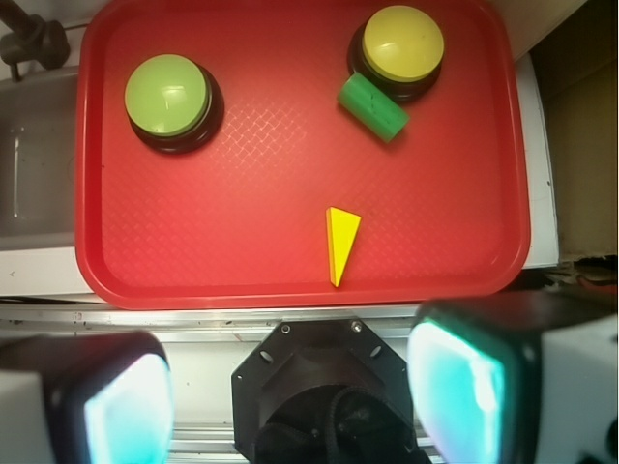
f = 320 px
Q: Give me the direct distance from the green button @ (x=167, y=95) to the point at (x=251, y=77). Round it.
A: 8 cm
